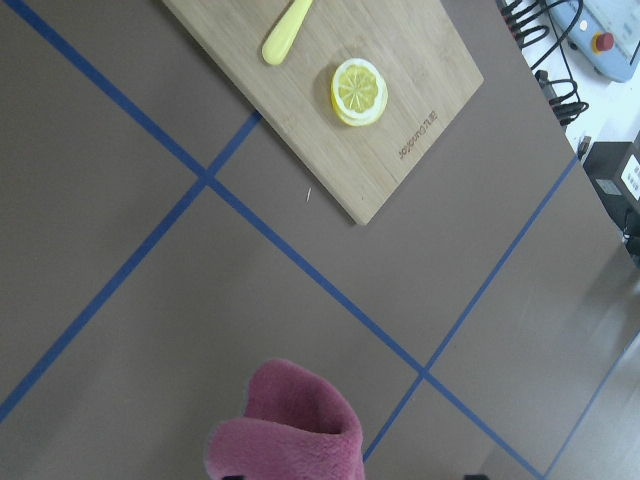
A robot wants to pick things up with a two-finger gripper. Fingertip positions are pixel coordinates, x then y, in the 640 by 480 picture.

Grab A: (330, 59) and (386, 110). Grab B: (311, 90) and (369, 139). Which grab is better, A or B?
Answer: A

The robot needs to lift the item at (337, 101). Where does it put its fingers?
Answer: [[347, 49], [358, 136]]

